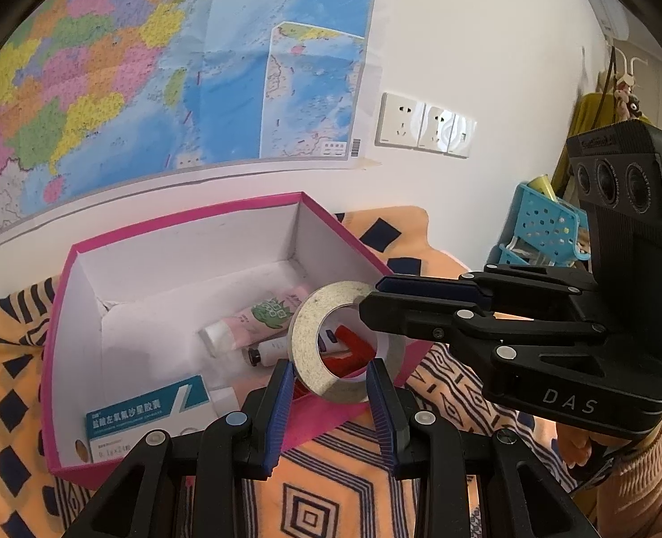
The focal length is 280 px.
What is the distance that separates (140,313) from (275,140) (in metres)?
0.270

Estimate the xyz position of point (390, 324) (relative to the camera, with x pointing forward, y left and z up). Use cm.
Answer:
(11.9, -2.7, -2.4)

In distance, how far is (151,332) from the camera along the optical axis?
255 mm

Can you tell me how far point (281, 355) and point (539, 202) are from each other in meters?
0.806

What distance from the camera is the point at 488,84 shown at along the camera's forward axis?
40.5cm

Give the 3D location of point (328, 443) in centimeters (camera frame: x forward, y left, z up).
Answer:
(20.3, 0.2, -14.9)

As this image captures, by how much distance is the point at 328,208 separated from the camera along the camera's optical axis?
42.0cm

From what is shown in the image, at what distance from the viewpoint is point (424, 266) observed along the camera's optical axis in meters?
0.450

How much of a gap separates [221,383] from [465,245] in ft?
2.217

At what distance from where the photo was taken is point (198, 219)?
280mm

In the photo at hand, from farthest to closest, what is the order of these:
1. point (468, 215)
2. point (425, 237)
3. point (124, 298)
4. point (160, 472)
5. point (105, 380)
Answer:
point (468, 215)
point (425, 237)
point (124, 298)
point (105, 380)
point (160, 472)

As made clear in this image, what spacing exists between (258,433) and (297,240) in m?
0.317

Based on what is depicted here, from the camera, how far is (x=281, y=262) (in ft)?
1.257

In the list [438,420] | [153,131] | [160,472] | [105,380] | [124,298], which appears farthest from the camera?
[124,298]

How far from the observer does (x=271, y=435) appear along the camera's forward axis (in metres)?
0.068

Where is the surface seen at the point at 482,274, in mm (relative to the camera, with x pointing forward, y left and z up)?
(127, -78, -1)

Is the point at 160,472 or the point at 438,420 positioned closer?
the point at 160,472

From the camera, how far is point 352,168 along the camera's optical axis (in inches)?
15.58

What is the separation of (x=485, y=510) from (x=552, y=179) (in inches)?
47.29

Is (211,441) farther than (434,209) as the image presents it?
No

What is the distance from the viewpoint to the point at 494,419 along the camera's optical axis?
0.741 ft

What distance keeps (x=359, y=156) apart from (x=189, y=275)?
29.0 cm
